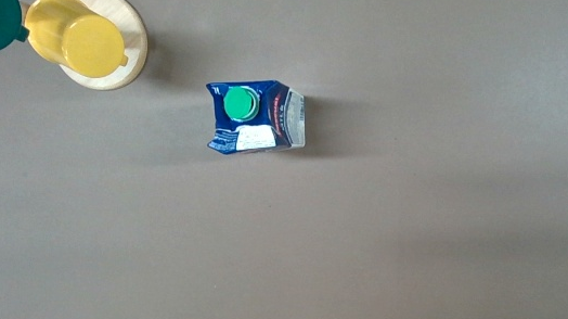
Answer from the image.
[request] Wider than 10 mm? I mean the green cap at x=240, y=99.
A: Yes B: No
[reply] A
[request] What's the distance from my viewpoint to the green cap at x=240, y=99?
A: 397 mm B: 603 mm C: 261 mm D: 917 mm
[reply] A
